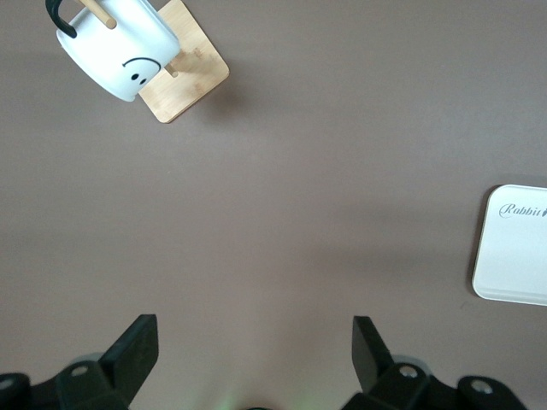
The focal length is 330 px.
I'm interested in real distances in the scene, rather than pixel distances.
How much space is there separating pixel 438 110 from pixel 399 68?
0.104 metres

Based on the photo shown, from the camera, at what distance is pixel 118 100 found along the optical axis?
61.8cm

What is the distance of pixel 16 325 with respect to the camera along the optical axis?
691 mm

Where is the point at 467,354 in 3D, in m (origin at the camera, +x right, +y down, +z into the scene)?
(0.380, 0.292, 0.654)

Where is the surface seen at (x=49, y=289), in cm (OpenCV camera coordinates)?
(-46.8, 16.8, 67.6)

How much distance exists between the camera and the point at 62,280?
0.672 metres

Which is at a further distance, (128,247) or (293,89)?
(128,247)

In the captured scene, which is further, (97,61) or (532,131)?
(532,131)

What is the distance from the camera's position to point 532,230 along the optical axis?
61.1cm

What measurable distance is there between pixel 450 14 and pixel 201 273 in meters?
0.655

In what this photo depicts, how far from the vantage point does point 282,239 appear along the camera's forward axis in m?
0.639

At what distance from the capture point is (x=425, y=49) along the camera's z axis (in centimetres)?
58.0

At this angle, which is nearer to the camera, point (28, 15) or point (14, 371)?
point (28, 15)

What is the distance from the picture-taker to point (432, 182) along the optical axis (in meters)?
0.611

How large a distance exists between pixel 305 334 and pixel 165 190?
398 millimetres

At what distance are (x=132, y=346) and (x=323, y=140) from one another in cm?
53.6

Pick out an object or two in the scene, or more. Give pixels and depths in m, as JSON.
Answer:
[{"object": "cup", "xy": [115, 51], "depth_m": 0.304}, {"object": "rack", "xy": [192, 72], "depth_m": 0.594}]

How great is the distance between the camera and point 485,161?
0.602 metres
